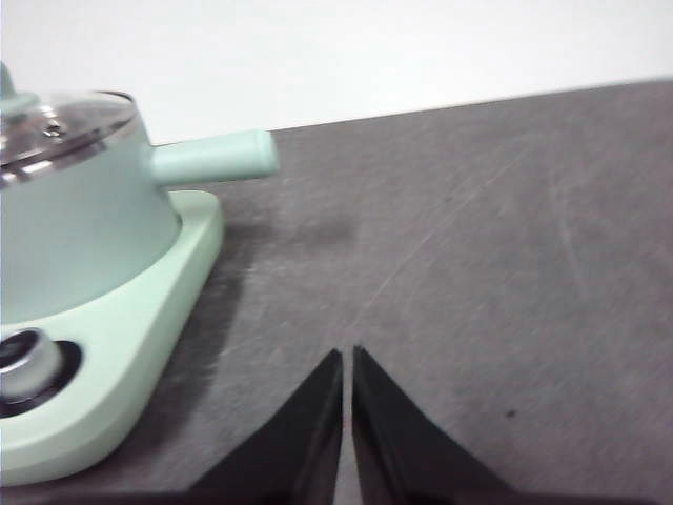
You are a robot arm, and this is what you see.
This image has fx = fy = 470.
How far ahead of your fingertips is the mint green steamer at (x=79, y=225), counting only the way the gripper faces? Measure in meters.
About 0.153 m.
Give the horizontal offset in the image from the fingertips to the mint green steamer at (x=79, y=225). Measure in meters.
0.151 m left.
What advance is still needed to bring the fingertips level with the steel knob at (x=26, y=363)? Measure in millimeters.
About 85 mm.
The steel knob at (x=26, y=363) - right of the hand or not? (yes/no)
No.
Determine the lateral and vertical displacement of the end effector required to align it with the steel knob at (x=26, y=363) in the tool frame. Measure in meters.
0.150 m left / 0.058 m down.
